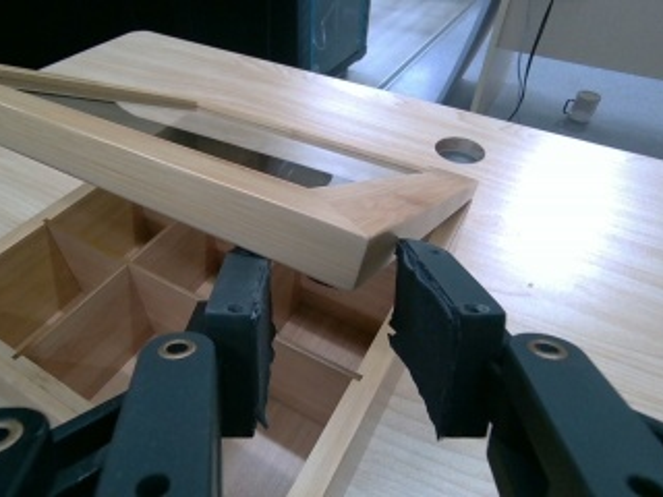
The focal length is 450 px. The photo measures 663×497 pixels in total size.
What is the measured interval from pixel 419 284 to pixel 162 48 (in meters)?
0.69

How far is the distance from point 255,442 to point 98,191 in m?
0.19

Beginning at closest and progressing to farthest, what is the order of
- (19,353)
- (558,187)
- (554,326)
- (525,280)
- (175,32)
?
1. (19,353)
2. (554,326)
3. (525,280)
4. (558,187)
5. (175,32)

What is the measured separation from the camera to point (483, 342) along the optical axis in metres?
0.07

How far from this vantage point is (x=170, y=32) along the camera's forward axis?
150.1 cm

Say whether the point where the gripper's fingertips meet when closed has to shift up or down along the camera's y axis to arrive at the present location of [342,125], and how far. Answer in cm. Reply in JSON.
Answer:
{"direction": "up", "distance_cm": 14.1}

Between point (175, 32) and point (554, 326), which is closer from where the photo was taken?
point (554, 326)

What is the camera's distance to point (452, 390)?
7.5 cm

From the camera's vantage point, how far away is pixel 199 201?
0.09m

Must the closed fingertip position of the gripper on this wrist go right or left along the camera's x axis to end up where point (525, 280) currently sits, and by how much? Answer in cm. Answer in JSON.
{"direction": "right", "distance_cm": 14.2}

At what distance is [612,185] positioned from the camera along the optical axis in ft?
1.43

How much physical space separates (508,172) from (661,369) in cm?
21.2

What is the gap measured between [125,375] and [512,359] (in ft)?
0.83

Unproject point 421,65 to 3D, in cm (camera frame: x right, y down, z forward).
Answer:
(42.7, -87.8, 218.9)

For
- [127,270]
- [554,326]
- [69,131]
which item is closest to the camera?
[69,131]

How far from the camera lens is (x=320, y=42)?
1772mm

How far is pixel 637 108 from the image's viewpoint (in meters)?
1.98

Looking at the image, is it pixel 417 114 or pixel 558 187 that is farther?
pixel 417 114

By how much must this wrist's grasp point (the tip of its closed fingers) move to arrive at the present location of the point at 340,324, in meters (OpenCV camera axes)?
(0.005, 0.043, 0.185)

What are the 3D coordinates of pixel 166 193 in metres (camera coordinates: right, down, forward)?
(-0.035, -0.012, 0.093)

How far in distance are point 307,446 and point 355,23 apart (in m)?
2.05

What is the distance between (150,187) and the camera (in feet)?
0.31

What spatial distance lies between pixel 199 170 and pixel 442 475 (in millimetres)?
219

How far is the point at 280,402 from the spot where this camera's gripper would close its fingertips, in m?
0.17

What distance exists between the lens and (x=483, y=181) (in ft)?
1.42

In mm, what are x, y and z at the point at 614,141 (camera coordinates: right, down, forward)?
(1065, -404, 1778)

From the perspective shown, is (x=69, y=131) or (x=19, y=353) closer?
(x=69, y=131)
